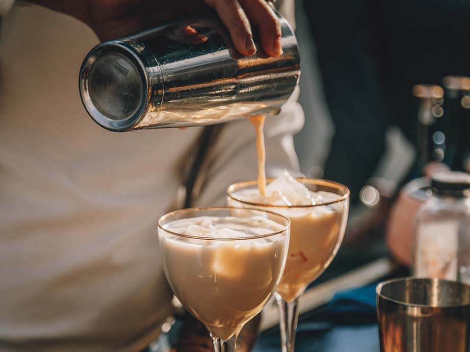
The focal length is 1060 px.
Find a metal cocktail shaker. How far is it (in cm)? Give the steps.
Pixel: (184, 77)
Opposite edges: (79, 86), (298, 68)
Span in pixels = sqrt((298 - 79)**2 + (86 - 68)**2) = 220 px
Real span ~ 17.1 cm
Distance from the camera = focal length * real span / span in pixels = 1060 * 17.1 / 220 = 82.4 cm
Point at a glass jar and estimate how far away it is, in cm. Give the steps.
Pixel: (452, 232)
Opposite edges: (448, 171), (455, 280)
Span in pixels = sqrt((455 - 448)**2 + (280 - 171)**2) = 109 px
Real span ~ 11.7 cm
Distance from the camera = focal length * real span / span in pixels = 1060 * 11.7 / 109 = 113.8 cm
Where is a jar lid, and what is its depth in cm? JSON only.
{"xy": [452, 181], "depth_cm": 110.2}
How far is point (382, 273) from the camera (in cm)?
126.2
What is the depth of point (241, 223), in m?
0.869
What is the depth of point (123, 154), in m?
1.115
